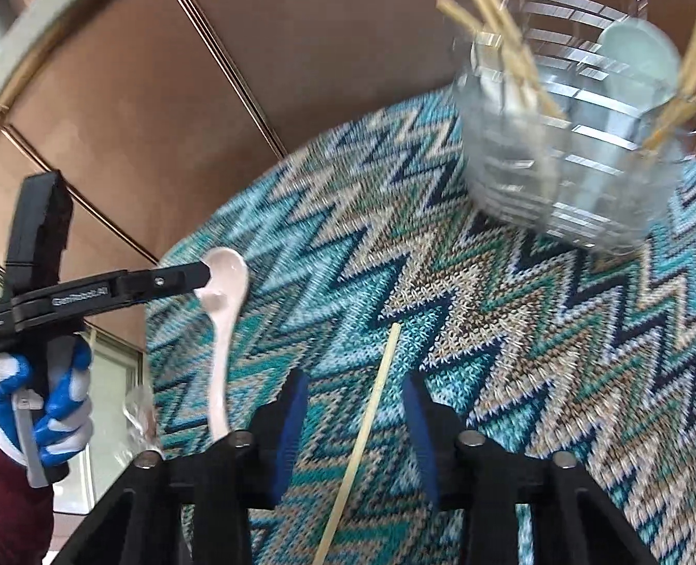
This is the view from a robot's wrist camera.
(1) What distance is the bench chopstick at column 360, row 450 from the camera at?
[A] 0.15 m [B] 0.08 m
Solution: [A]
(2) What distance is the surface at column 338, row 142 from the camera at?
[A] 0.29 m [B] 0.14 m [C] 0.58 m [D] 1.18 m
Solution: [A]
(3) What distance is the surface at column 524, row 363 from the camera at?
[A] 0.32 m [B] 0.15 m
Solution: [B]
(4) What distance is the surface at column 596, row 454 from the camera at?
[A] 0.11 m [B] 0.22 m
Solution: [A]
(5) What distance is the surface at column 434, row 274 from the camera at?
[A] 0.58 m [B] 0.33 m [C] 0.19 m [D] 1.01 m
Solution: [C]
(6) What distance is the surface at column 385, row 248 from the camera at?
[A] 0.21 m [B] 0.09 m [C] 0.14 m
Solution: [A]
